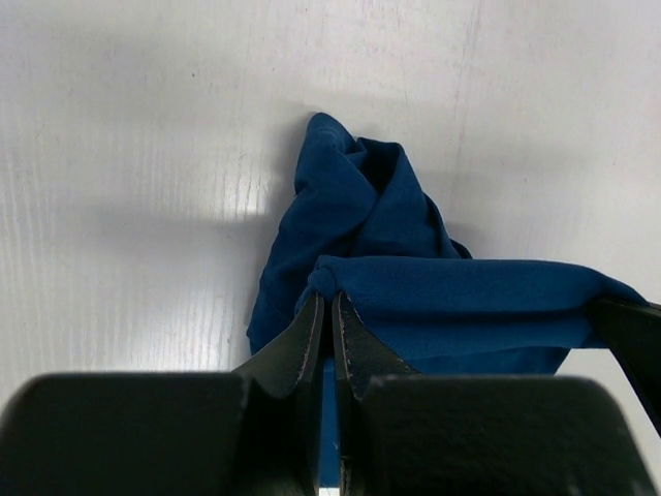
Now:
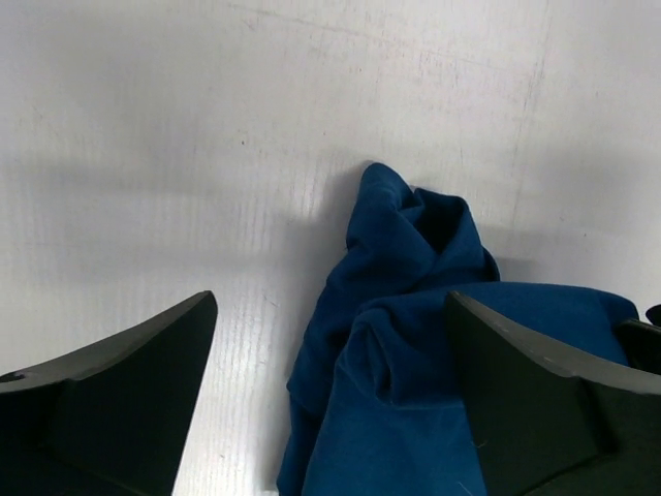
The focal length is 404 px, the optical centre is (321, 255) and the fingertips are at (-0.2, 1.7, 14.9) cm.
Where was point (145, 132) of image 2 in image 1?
[95, 60]
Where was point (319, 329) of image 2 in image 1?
[273, 271]
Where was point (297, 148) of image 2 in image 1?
[247, 83]
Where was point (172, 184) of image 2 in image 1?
[125, 113]
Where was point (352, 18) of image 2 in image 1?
out of view
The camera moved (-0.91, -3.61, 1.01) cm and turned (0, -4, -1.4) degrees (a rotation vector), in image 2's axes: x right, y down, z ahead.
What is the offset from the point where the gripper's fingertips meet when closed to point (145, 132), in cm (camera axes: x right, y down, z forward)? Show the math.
Same point in image 1: (95, 60)
Lens distortion: small
Without the rotation = (95, 60) rotated by (0, 4, 1.4) degrees = (135, 62)
Parallax in y = 62 - 132 = -70 px
Pixels from centre = 62 - 255 = -193 px
Depth = (focal length × move down - pixels from centre × move ahead) / parallax = (404 × (-3.61) - (-193) × 1.01) / (-70) = (-1458.44 - (-194.93)) / (-70) = -1263.51 / (-70) = 18.1 cm
Right of the camera = (x - centre x) × depth / focal length = (145 - 321) × 18.1 / 404 = -7.9 cm
Down from the camera = (y - centre y) × depth / focal length = (132 - 255) × 18.1 / 404 = -5.5 cm
From the fingertips = (right, down, depth) - fingertips = (-7.9, -5.5, 18.1) - (-0.2, 1.7, 14.9) = (-7.7, -7.2, 3.2) cm
Between the fingers? no
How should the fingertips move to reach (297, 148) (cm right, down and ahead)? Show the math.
Same point in image 1: (247, 83)
Lens distortion: small
Without the rotation = (247, 83) rotated by (0, 4, 1.4) degrees = (280, 83)
Parallax in y = 83 - 148 = -65 px
Pixels from centre = 83 - 255 = -172 px
Depth = (focal length × move down - pixels from centre × move ahead) / parallax = (404 × (-3.61) - (-172) × 1.01) / (-65) = (-1458.44 - (-173.72)) / (-65) = -1284.72 / (-65) = 19.8 cm
Right of the camera = (x - centre x) × depth / focal length = (297 - 321) × 19.8 / 404 = -1.2 cm
Down from the camera = (y - centre y) × depth / focal length = (148 - 255) × 19.8 / 404 = -5.2 cm
From the fingertips = (right, down, depth) - fingertips = (-1.2, -5.2, 19.8) - (-0.2, 1.7, 14.9) = (-1.0, -6.9, 4.9) cm
Between the fingers? no
